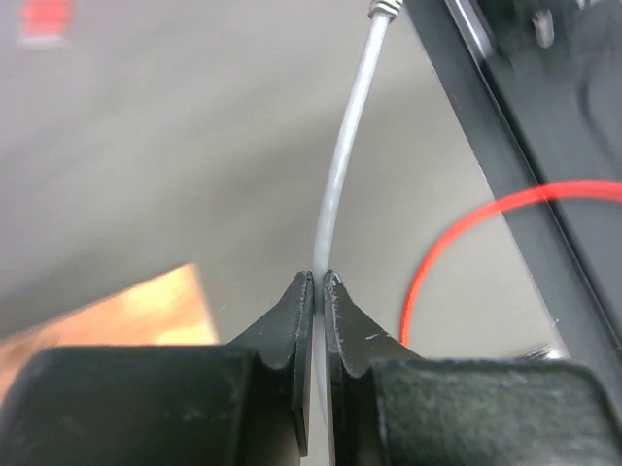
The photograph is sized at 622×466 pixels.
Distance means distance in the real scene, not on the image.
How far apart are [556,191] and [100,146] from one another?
0.430 m

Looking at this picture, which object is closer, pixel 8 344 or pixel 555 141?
pixel 555 141

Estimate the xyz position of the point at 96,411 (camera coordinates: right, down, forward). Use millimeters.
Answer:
(-18, 15, 31)

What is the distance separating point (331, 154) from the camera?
343mm

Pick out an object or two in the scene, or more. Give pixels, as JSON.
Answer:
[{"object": "grey cable", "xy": [335, 184]}]

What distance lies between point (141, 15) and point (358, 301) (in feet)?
1.225

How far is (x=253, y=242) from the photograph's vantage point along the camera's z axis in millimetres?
348

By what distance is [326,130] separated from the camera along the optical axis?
347 mm

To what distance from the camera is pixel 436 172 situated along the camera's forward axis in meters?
0.324

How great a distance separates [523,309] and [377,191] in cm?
15.1

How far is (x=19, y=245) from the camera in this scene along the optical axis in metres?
0.398

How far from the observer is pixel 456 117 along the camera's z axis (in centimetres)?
32.5

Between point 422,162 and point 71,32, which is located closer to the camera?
point 422,162

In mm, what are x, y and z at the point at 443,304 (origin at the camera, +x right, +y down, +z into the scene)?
(105, 58, 311)

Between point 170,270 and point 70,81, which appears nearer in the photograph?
point 170,270

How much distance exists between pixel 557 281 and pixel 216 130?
12.90 inches

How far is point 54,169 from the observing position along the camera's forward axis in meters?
0.400

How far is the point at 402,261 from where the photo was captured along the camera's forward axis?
32.1cm
